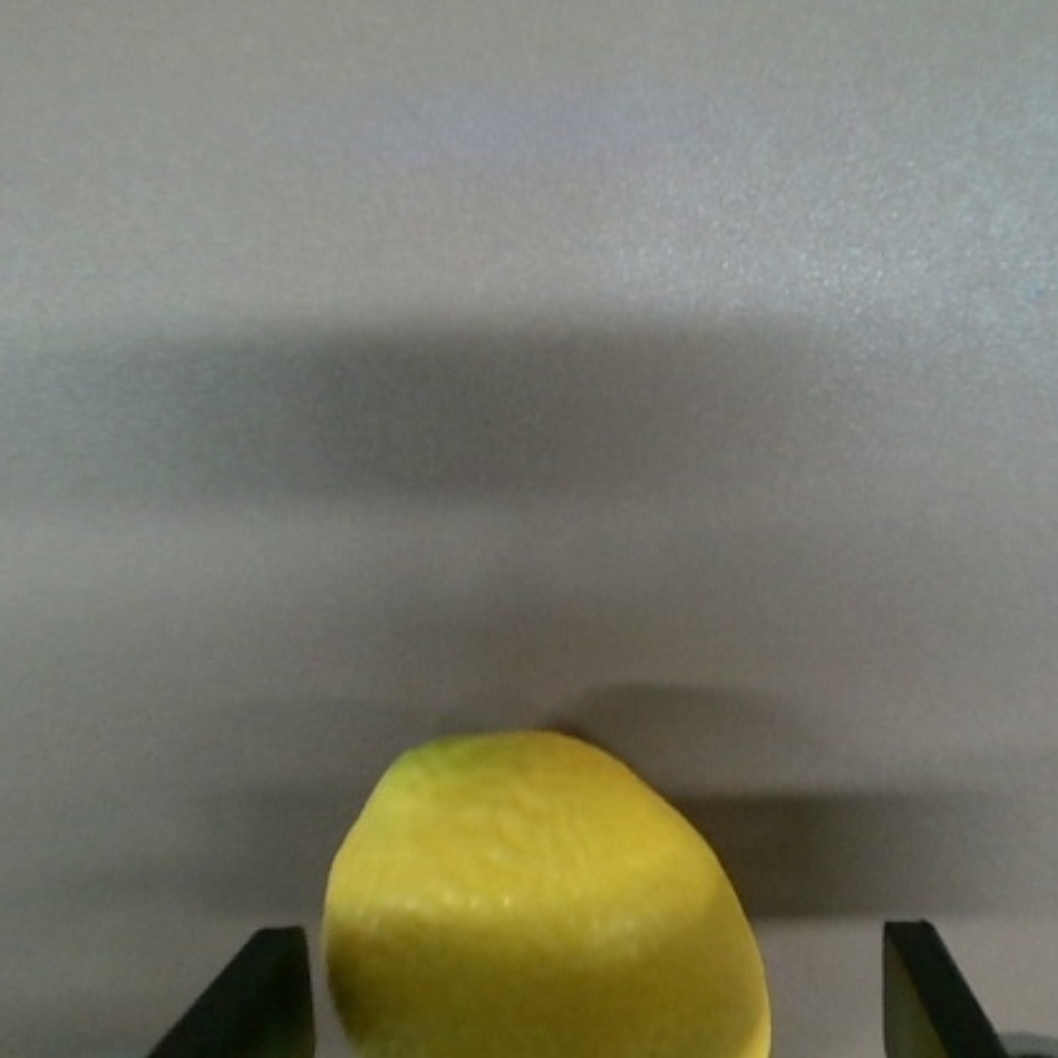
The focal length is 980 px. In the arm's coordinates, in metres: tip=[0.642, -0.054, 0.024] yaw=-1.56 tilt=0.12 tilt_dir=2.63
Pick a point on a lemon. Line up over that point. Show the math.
Lemon: pixel (547, 968)
Spot straight below the gripper: (599, 938)
Gap right in the image ≈ -0.004 m
Gap up in the image ≈ 0.014 m (measured parallel to the ground, though from here the point appears below the landing spot)
Image right, in the arm's axes = (cos(yaw), sin(yaw)) = (cos(-1.56), sin(-1.56)) = (0.011, -1.000)
Image up, in the arm's axes = (-sin(yaw), cos(yaw)) = (1.000, 0.011)
Move = gap right · image right + gap up · image up = -0.004 · (0.011, -1.000) + 0.014 · (1.000, 0.011) = (0.014, 0.004) m
Goal = tip + move = (0.642, -0.054) + (0.014, 0.004) = (0.656, -0.050) m
Distance to move = √(0.014² + 0.004²) = 0.015 m
Lined up before the move (within 0.02 m)? 0.015 < 0.02, so yes
